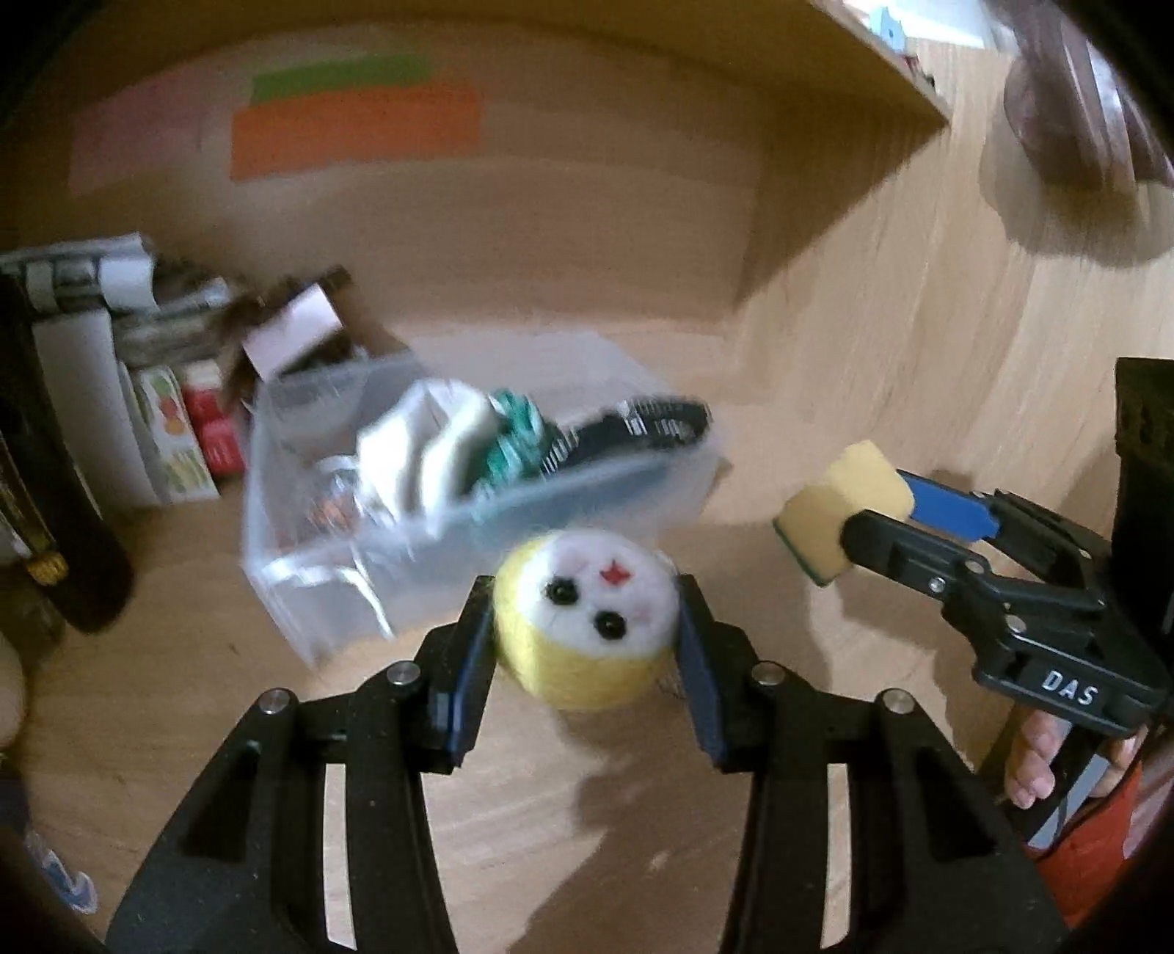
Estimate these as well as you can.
With axes x right, y down, z forward, give the vector in inches that goes from the camera to the yellow ball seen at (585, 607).
(0.0, 1.1, 3.7)

What translation vector, in inches, points from the camera to the sponge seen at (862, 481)? Axes: x right, y down, z forward.
(4.2, 0.1, 6.0)

